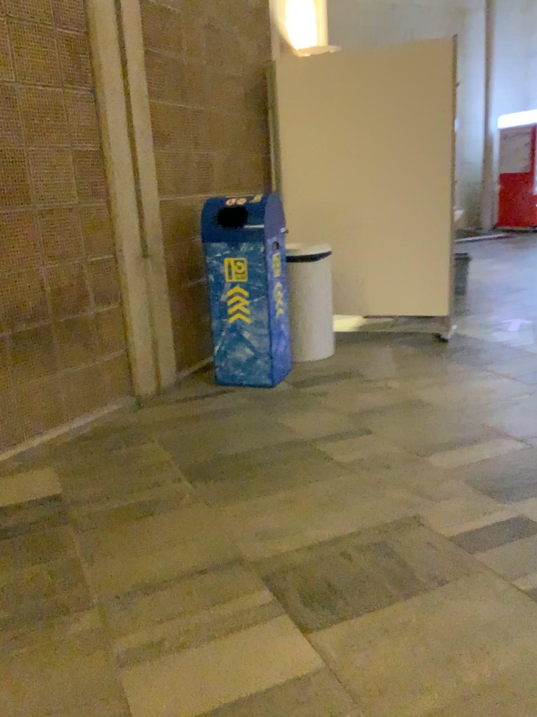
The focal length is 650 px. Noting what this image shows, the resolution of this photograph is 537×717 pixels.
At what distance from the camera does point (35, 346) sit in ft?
9.48

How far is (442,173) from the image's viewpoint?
14.3 ft

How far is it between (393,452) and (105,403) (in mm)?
1488

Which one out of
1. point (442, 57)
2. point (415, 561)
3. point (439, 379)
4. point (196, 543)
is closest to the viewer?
point (415, 561)

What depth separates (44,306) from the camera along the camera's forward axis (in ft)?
9.55

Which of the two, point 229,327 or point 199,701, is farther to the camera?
point 229,327

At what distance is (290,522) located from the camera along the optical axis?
2182 mm

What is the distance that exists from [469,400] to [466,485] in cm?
97

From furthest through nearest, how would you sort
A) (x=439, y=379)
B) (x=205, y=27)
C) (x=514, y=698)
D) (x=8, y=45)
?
(x=205, y=27) → (x=439, y=379) → (x=8, y=45) → (x=514, y=698)

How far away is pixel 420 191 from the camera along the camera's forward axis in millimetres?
4416

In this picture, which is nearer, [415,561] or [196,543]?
[415,561]

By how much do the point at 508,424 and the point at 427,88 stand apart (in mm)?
2447

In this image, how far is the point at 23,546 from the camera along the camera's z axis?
216 centimetres

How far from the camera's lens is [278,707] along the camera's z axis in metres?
1.42

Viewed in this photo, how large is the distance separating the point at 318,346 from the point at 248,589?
2.45m

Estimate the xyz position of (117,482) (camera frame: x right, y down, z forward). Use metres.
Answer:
(-0.60, 0.49, 2.57)

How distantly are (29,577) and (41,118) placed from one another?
1.92 metres

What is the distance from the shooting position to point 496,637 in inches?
62.1

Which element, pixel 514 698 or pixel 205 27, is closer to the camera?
pixel 514 698

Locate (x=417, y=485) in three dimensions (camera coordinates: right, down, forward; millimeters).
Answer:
(549, 468, 2382)

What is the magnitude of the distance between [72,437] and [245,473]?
0.97 metres

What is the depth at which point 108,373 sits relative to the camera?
330cm

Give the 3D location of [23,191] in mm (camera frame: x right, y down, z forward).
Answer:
(-1044, -712, 2755)
